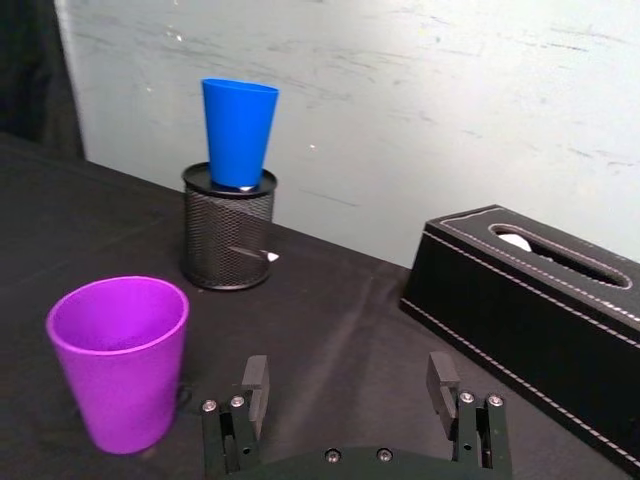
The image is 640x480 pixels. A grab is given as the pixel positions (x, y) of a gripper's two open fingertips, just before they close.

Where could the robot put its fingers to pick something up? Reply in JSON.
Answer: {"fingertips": [[28, 367], [207, 336]]}

